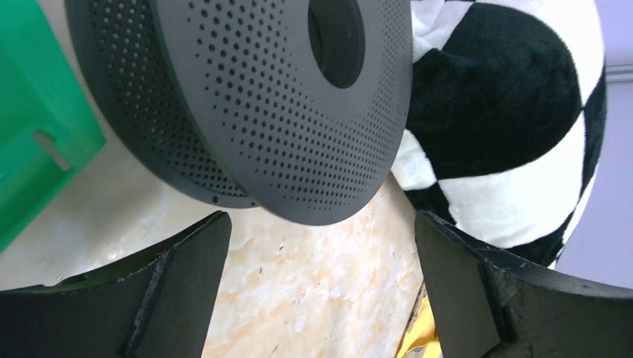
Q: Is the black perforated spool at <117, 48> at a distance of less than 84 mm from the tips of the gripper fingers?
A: no
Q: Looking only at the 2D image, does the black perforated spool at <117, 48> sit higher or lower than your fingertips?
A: higher
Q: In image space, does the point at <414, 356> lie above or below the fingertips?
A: below
